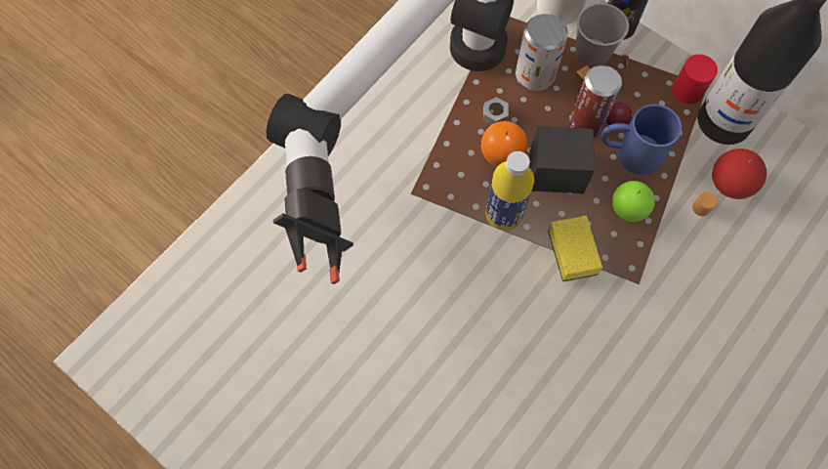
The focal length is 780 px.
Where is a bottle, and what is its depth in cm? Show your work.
Position in the image: (510, 191)
Edge pixels: (491, 186), (529, 195)
Size in the image = √((529 − 491)² + (195 − 186)²) = 39 px
True size ≈ 5.4 cm
Depth = focal length × true size ÷ size in the image = 780 × 5.4 ÷ 39 = 108.0 cm
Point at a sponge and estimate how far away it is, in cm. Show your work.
Position in the image: (574, 248)
Edge pixels: (566, 219), (583, 278)
Size in the image = √((583 − 566)² + (278 − 219)²) = 61 px
True size ≈ 9.2 cm
Depth = focal length × true size ÷ size in the image = 780 × 9.2 ÷ 61 = 117.6 cm
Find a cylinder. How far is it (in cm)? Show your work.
Position in the image: (694, 78)
Edge pixels: (681, 102), (707, 57)
Size in the image = √((707 − 681)² + (102 − 57)²) = 52 px
True size ≈ 7.9 cm
Depth = focal length × true size ÷ size in the image = 780 × 7.9 ÷ 52 = 118.5 cm
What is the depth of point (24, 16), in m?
2.29
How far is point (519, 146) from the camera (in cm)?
117.8
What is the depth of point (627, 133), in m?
1.18
